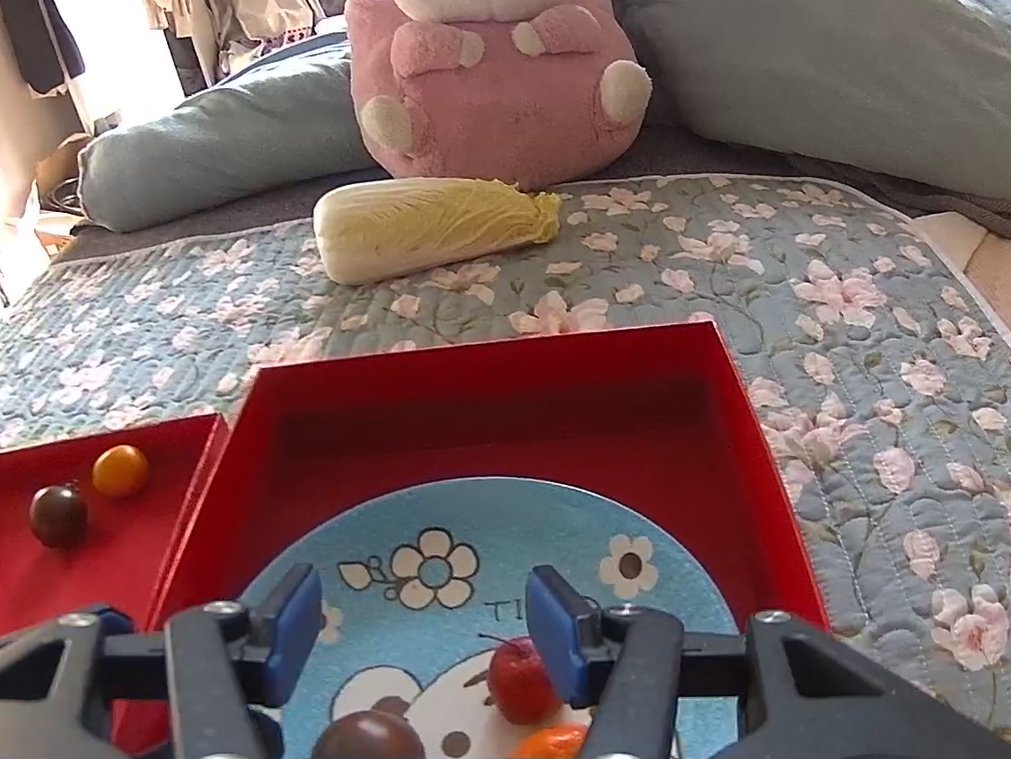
Were the two exactly the same model, which would appear bigger in this gripper's view, the pale cabbage or the dark brown fruit near [368, 736]?
the dark brown fruit
Which of the dark brown fruit near [368, 736] or the pink plush hamster could the wrist camera touch with a shorter straight move?
the dark brown fruit
